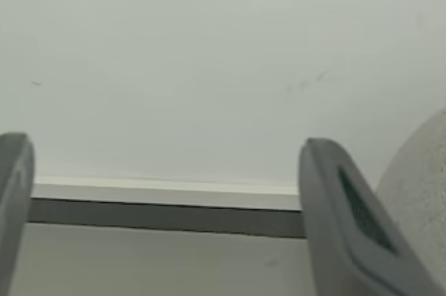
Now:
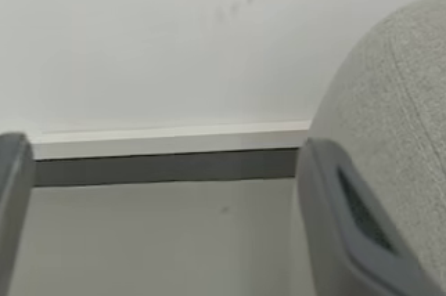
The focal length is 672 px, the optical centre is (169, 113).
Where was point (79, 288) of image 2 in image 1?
out of view
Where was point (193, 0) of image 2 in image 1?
[270, 74]
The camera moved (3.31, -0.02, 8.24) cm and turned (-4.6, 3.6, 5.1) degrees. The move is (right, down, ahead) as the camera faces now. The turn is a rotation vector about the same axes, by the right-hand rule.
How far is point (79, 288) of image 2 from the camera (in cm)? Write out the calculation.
Match in image 1: out of view, so can't triangulate
Depth by eye ≈ 64.4 cm
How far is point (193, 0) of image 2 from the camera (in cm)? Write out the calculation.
Match in image 1: (270, 74)
Lens distortion: small
Corrected for the turn = (270, 74) rotated by (4.6, -3.6, -5.1) degrees = (222, 13)
Parallax in x = 222 − 193 = 29 px
Pixels from centre = 222 − 169 = 53 px
Depth = (focal length × move right − pixels from centre × move ahead) / parallax = (672 × 3.31 − 53 × 8.24) / 29 = (2224.32 − 436.72) / 29 = 1787.6 / 29 = 61.6 cm
